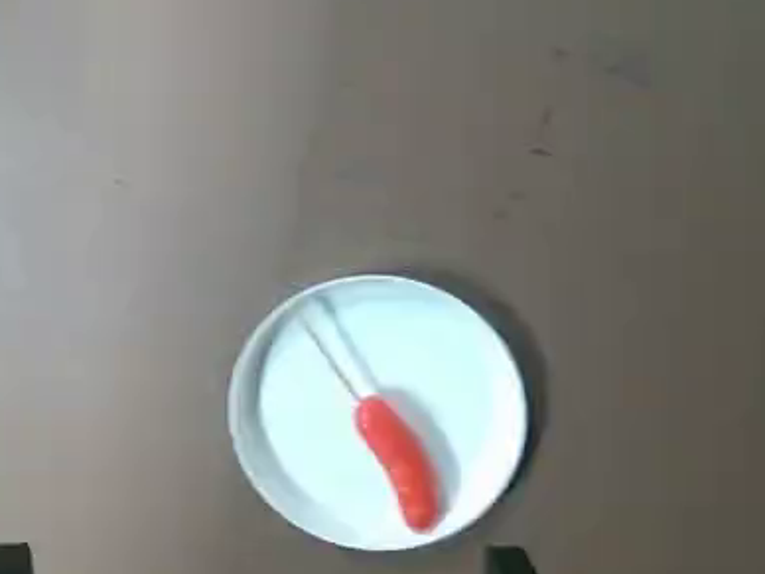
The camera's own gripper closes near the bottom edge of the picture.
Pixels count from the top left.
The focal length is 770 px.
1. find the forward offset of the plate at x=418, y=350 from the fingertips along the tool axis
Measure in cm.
32.0 cm
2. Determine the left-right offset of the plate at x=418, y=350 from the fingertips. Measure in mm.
77 mm right
